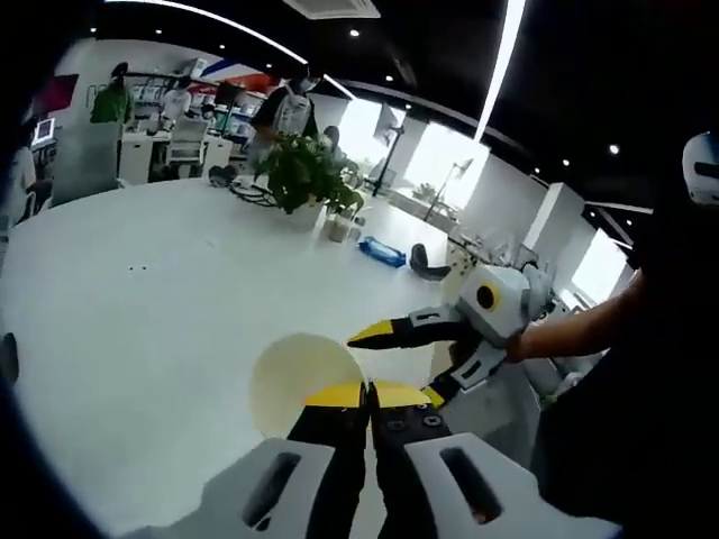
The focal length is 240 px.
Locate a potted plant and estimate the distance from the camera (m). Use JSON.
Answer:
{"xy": [306, 174], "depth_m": 0.672}

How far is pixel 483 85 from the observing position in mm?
2627

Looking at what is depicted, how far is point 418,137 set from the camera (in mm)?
5049

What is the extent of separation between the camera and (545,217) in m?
3.773

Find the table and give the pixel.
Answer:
(146, 292)

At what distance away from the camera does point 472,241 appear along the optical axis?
4423 mm

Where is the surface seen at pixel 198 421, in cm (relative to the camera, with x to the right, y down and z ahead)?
(-20.9, 19.2, 19.5)

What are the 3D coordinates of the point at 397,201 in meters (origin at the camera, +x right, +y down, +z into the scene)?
(0.496, -1.037, 3.552)

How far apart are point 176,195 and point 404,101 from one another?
5.687 meters

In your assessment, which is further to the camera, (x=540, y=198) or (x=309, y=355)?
(x=540, y=198)

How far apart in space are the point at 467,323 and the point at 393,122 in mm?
2300

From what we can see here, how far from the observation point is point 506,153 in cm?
437.4

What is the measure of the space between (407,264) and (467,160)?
2390 mm

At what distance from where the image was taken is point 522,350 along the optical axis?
10.36 inches

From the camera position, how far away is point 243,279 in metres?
0.470

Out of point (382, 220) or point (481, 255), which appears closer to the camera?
point (382, 220)

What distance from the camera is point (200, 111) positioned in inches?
118.33

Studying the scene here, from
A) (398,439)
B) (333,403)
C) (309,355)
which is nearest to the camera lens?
(398,439)

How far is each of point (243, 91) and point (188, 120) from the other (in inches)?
66.14
